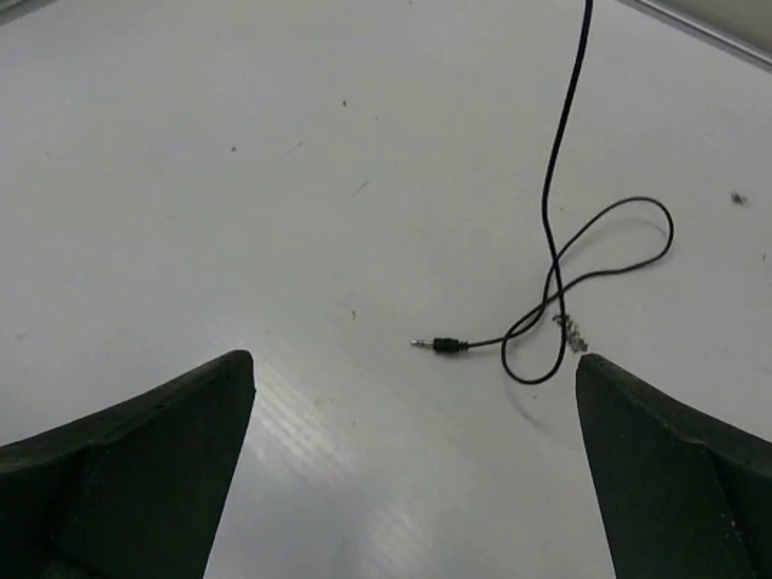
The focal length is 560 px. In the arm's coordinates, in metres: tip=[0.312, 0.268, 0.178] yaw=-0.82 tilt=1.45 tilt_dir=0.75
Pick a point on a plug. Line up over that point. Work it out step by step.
Plug: pixel (447, 343)
Going straight down, the gripper lands at: (423, 506)
Gap right in the picture: about 0.012 m
Gap up in the picture: about 0.091 m
Picture right, in the arm's axes = (cos(yaw), sin(yaw)) = (cos(-0.82), sin(-0.82)) = (0.682, -0.731)
Picture up, in the arm's axes = (-sin(yaw), cos(yaw)) = (0.731, 0.682)
Move = gap right * picture right + gap up * picture up = 0.012 * (0.682, -0.731) + 0.091 * (0.731, 0.682) = (0.075, 0.053) m
Goal = tip + move = (0.312, 0.268) + (0.075, 0.053) = (0.387, 0.321) m
Distance to move = sqrt(0.075^2 + 0.053^2) = 0.092 m
Lined up before moving (within 0.02 m)? 0.092 >= 0.02, so no
